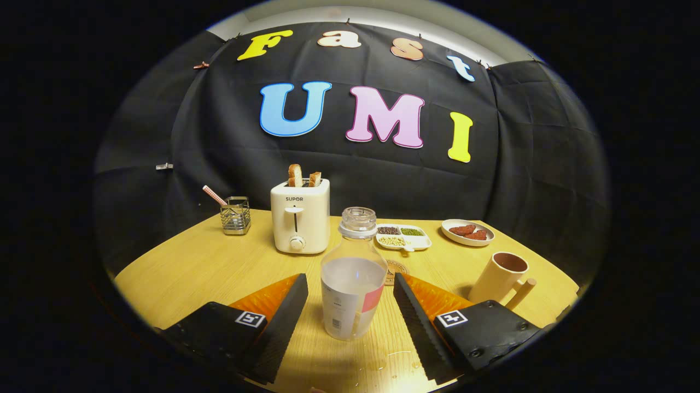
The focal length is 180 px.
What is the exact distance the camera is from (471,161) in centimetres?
80.8

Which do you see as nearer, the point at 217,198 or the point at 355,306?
the point at 355,306

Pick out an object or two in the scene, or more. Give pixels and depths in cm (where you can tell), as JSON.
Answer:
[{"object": "table", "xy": [208, 267]}, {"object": "plate", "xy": [468, 232], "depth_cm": 51.9}, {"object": "wire holder", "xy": [235, 215]}]

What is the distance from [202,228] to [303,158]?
475mm

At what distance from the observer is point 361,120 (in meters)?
0.65

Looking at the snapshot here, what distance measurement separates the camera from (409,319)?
0.09 metres

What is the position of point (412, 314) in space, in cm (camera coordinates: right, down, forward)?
(3.5, 7.9, 8.6)

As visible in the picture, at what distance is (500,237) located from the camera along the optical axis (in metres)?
0.50

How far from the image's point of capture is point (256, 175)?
2.057 ft

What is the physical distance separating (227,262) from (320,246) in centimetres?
21.2

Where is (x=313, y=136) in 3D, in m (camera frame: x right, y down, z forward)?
(-0.161, -0.302, 0.637)

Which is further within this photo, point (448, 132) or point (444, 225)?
point (448, 132)

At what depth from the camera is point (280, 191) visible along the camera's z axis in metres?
0.31

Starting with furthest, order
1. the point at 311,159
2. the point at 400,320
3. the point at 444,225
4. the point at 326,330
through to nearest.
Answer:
the point at 311,159 → the point at 444,225 → the point at 400,320 → the point at 326,330

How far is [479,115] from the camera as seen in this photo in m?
0.75

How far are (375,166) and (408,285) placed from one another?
645 mm

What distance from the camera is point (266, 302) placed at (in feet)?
0.29

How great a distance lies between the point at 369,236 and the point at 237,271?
0.30m
